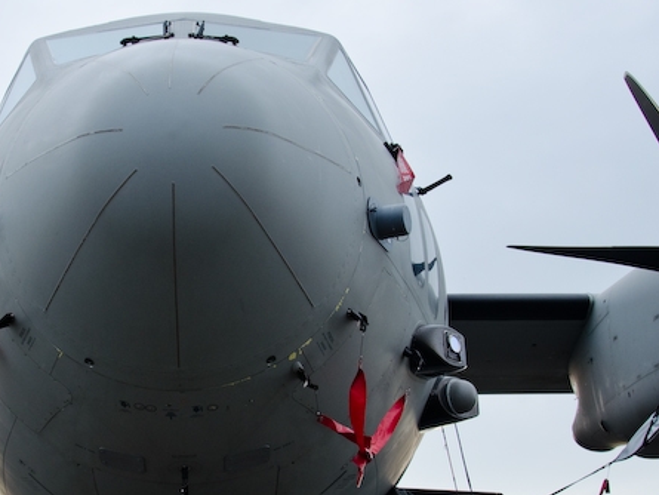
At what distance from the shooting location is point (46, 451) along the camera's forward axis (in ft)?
21.3

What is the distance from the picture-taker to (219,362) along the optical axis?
5649 mm

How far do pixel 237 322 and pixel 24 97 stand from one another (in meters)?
2.82

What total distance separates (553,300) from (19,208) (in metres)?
6.28

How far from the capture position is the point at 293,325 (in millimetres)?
5741

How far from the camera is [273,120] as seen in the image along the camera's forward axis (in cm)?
575

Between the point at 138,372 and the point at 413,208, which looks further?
the point at 413,208

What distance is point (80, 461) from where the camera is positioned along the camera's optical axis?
643 cm

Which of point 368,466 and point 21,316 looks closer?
point 21,316

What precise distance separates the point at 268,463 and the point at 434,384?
5.89ft

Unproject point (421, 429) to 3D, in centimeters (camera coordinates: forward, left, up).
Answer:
(797, -70, -141)

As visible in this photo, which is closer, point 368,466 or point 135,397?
point 135,397

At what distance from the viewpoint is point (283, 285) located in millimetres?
5554

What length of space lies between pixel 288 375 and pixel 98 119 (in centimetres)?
182

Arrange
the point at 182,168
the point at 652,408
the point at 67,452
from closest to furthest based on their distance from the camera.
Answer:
the point at 182,168, the point at 67,452, the point at 652,408

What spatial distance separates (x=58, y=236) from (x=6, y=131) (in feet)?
4.67

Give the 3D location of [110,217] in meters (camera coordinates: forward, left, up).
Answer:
(5.23, 1.14, 0.16)

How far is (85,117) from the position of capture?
219 inches

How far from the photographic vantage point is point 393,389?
22.7ft

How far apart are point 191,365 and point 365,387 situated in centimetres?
137

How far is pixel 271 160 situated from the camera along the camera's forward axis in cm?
554

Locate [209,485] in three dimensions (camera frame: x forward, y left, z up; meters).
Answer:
(6.54, 0.78, -1.55)

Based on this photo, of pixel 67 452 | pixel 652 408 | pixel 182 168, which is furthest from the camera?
pixel 652 408
